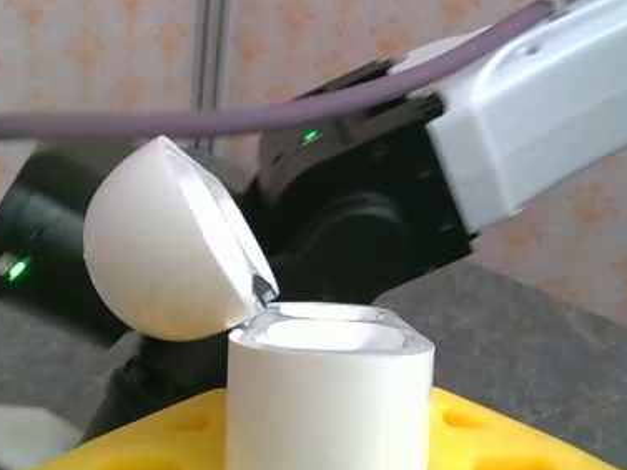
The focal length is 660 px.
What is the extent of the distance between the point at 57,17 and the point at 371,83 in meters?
0.627

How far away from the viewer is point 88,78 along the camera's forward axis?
784mm

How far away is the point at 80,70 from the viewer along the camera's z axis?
0.770 m

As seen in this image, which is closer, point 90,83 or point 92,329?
point 92,329

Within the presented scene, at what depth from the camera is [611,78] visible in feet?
0.687

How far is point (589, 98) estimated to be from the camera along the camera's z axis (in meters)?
0.211

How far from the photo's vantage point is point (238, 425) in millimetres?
64

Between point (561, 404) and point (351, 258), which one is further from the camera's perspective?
point (561, 404)

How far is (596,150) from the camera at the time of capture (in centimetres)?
22.0

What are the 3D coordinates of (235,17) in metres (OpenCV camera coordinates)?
(-0.110, -0.306, 0.899)

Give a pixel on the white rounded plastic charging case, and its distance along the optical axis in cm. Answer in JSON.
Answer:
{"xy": [326, 434], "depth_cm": 5.9}

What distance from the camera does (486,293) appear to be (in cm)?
71.9

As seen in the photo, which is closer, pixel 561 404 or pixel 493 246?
pixel 561 404

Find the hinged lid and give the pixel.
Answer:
(165, 241)

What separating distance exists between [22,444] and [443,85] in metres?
0.208

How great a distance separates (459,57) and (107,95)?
0.691 m

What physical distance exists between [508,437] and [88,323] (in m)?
0.183

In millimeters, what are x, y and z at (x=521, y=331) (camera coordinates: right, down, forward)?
(210, 97, 668)

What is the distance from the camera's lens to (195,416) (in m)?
0.081
